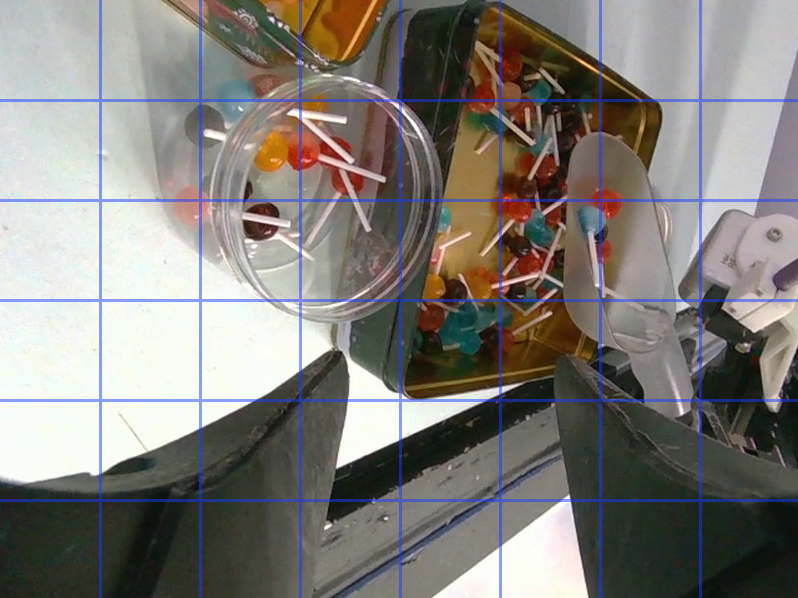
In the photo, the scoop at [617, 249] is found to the right of the gripper.
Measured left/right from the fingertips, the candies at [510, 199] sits 1.4 inches to the right.
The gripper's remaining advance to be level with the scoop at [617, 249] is 4.2 inches.
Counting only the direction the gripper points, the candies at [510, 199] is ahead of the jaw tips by 6.7 inches.
